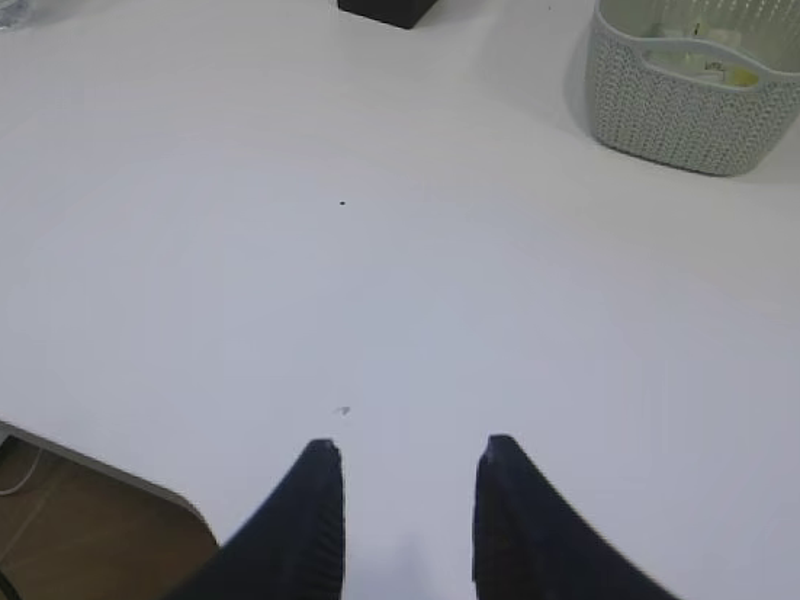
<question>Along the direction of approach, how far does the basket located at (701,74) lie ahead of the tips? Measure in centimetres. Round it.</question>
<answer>about 36 centimetres</answer>
